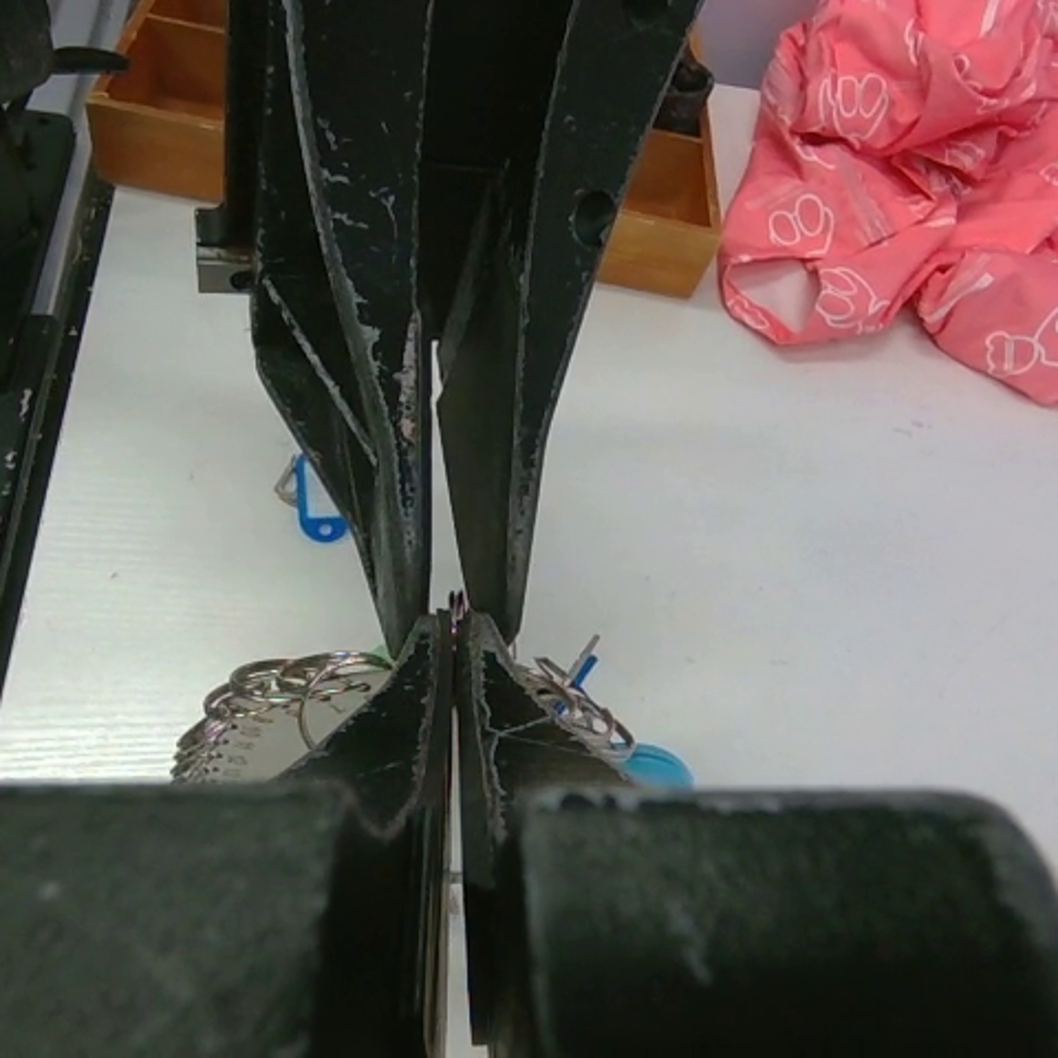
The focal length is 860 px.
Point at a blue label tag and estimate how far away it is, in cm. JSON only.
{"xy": [316, 516], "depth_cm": 38.1}
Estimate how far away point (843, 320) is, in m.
0.486
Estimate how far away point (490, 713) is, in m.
0.099
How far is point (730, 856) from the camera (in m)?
0.033
